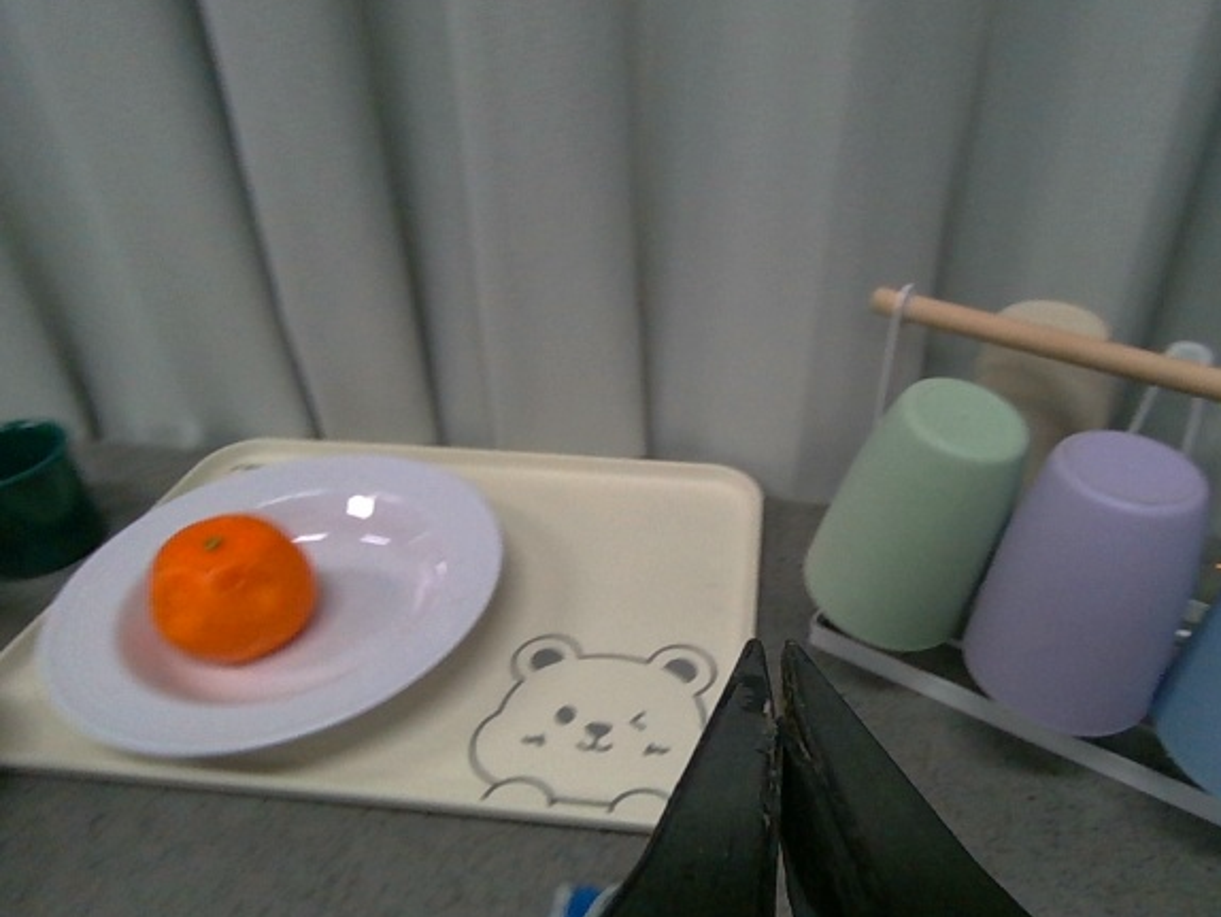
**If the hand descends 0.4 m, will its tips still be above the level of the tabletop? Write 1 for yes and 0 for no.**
0

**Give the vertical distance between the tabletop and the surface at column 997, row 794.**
about 0.000 m

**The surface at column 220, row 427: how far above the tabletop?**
about 0.022 m

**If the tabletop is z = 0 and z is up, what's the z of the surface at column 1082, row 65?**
about 0.267 m

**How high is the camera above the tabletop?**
about 0.319 m

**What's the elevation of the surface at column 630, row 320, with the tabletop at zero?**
about 0.123 m

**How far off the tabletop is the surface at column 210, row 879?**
about 0.000 m

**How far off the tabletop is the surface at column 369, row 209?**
about 0.188 m

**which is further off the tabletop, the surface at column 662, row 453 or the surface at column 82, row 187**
the surface at column 82, row 187

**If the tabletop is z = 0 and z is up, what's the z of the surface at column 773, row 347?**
about 0.112 m

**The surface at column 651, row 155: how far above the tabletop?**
about 0.217 m

